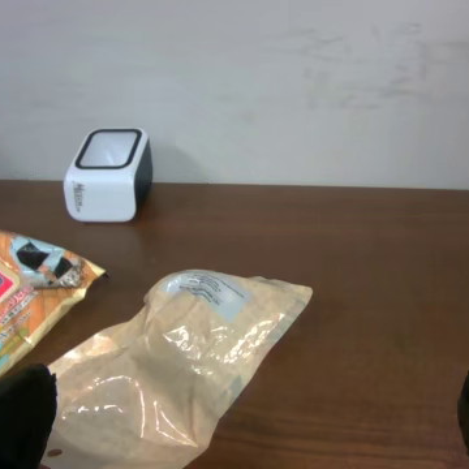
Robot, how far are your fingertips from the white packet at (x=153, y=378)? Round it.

About 0.19 meters.

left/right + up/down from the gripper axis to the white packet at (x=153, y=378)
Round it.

Left: 0.07 meters; down: 0.12 meters.

